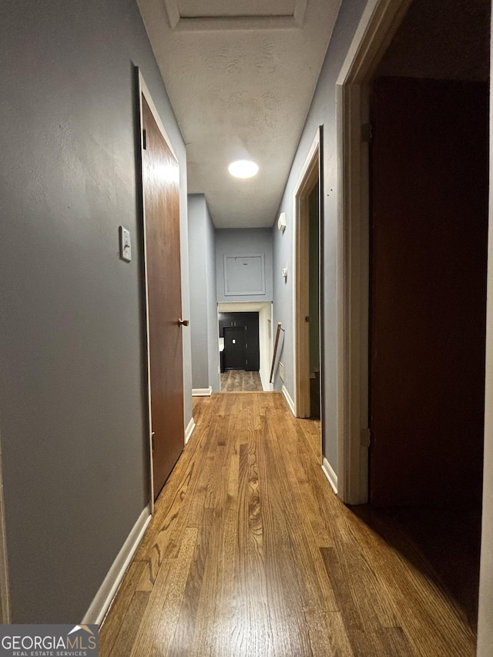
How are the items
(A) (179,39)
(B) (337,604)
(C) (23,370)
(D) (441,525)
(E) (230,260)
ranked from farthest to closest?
(E) (230,260) → (A) (179,39) → (D) (441,525) → (B) (337,604) → (C) (23,370)

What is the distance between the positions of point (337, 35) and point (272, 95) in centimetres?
56

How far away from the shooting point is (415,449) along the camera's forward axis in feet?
4.21

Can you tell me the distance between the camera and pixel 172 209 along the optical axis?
1814 mm

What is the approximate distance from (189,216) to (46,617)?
3372 millimetres

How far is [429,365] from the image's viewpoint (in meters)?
1.27

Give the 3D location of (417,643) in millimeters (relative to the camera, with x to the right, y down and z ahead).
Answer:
(456, 838, 752)

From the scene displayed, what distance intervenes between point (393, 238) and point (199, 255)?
250 centimetres

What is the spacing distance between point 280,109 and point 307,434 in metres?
2.36

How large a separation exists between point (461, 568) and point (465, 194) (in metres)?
1.44

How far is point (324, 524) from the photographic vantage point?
1.20m

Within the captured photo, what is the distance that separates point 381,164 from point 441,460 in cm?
135

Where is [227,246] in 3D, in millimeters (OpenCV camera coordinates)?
(-310, -1340, 4641)

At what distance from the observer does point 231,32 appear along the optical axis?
4.66ft

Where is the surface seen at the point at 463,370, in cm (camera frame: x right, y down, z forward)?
(97, 19, 127)

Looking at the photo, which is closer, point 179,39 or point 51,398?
point 51,398

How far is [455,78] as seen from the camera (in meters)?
1.22

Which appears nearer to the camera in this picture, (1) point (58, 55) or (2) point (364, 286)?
(1) point (58, 55)

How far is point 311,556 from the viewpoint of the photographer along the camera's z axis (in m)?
1.03

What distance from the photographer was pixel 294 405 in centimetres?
263

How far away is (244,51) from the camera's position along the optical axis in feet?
4.99

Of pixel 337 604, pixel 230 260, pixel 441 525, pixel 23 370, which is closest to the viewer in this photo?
pixel 23 370
